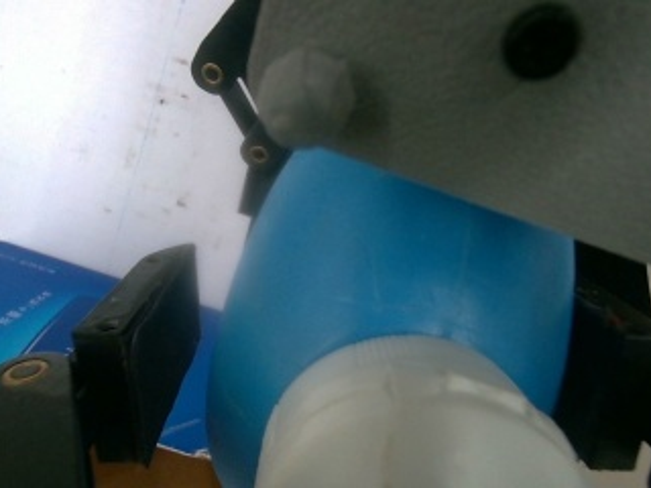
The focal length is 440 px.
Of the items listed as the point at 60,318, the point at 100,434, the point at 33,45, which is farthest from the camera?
the point at 33,45

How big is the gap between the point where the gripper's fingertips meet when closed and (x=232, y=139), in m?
0.244

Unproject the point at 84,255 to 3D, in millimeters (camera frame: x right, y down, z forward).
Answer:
(-195, 9, 344)

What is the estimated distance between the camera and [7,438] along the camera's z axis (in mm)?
51

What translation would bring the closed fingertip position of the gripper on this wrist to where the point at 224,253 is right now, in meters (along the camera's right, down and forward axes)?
(-0.084, 0.000, 0.239)

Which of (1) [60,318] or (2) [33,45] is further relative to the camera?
(2) [33,45]

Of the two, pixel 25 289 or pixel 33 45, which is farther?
pixel 33 45

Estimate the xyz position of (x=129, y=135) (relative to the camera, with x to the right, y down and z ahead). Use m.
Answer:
(-0.148, -0.082, 0.324)

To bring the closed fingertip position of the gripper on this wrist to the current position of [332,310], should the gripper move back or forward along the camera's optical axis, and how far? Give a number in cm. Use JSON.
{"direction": "back", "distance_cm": 4.5}

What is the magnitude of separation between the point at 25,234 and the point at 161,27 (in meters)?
0.194

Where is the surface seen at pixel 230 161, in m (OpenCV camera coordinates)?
(-0.073, -0.063, 0.335)

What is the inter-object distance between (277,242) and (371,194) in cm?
1.8

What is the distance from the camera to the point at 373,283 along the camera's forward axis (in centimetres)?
6.8

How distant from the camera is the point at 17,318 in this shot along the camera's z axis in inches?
9.85

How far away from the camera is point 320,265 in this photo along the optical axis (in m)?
0.072

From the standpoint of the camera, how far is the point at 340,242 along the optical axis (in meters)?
0.072

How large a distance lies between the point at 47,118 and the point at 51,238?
0.093 meters

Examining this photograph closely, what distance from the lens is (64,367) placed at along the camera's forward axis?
6.4 cm

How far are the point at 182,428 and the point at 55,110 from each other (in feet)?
0.821

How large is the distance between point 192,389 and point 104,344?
20.2cm

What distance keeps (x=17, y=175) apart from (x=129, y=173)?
0.284 ft

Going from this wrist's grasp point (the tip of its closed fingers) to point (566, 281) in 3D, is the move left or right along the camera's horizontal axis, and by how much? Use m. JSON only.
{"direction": "right", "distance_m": 0.040}

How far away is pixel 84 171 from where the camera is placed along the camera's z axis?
328mm

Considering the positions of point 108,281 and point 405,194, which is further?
point 108,281

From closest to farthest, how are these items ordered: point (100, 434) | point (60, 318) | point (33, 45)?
point (100, 434), point (60, 318), point (33, 45)

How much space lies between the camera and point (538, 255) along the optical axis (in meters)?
0.076

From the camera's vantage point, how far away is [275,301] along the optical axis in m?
0.073
